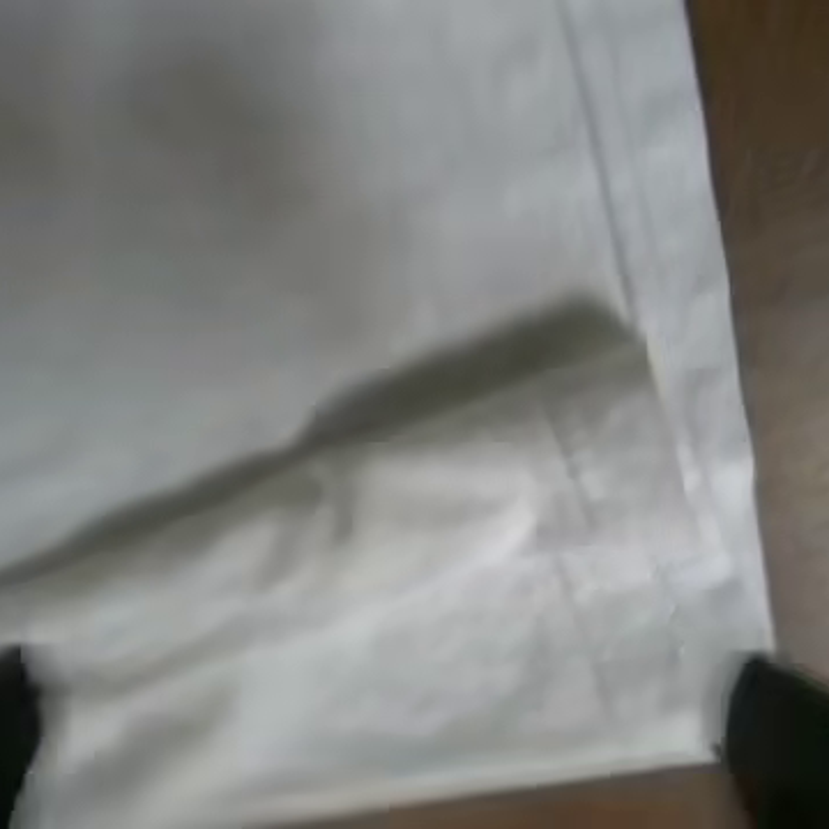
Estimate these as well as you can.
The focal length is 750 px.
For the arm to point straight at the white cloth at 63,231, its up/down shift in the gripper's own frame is four centimetres up.
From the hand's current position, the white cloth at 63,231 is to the left.
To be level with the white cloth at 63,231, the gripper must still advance nine centimetres.
